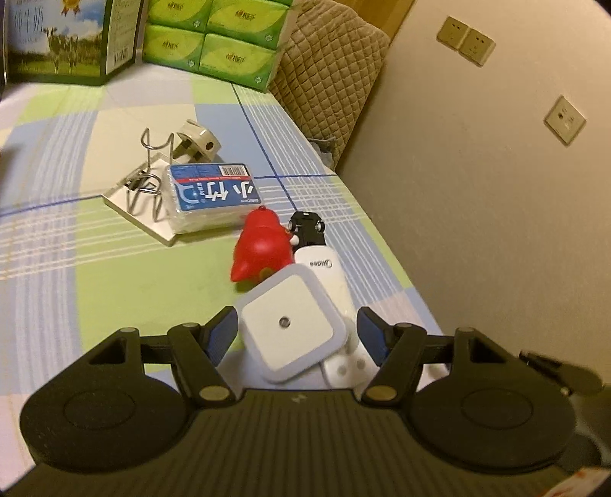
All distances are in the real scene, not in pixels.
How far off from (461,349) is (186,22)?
548mm

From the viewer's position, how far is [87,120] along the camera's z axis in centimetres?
27.4

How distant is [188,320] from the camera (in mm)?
192

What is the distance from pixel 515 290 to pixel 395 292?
53.7 centimetres

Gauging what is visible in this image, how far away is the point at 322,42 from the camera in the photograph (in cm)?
57.6

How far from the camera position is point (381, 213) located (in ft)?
2.986

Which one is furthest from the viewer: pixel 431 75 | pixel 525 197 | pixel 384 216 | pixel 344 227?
pixel 384 216

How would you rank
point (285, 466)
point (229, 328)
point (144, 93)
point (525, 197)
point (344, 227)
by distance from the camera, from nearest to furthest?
point (285, 466) < point (229, 328) < point (344, 227) < point (144, 93) < point (525, 197)

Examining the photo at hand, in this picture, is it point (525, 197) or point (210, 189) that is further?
point (525, 197)

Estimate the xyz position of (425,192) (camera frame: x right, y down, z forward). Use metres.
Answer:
(0.362, -0.141, 0.752)

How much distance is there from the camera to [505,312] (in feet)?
1.938

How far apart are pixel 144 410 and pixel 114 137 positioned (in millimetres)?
335

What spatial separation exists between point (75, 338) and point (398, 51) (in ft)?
3.190

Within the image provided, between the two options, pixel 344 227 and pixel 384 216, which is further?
pixel 384 216

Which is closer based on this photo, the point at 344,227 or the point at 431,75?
the point at 344,227

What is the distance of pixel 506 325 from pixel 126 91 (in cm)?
97.3

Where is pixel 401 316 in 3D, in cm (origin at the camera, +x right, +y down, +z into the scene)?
(10.1, 7.3, 26.0)

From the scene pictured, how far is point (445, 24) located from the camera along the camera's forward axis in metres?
0.539

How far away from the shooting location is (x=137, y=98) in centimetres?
33.2

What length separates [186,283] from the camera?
20.9cm

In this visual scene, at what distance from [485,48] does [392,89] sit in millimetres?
335

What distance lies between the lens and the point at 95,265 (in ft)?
0.611

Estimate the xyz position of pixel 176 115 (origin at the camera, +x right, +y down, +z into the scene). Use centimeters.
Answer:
(-16.6, -17.1, 33.6)
